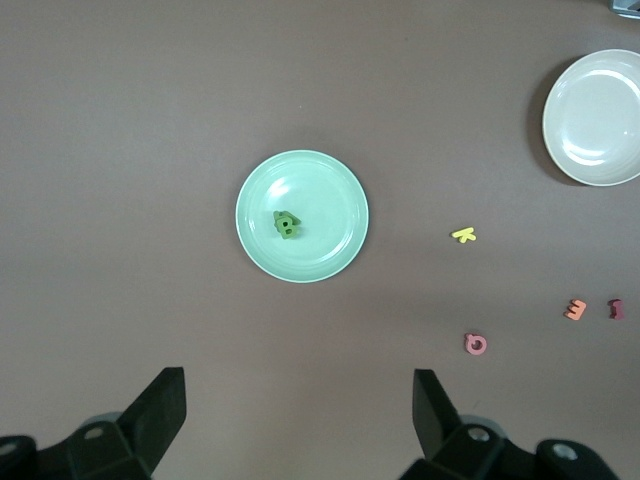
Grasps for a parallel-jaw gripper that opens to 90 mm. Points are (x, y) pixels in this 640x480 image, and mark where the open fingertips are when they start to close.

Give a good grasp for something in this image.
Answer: [[273, 232], [300, 211]]

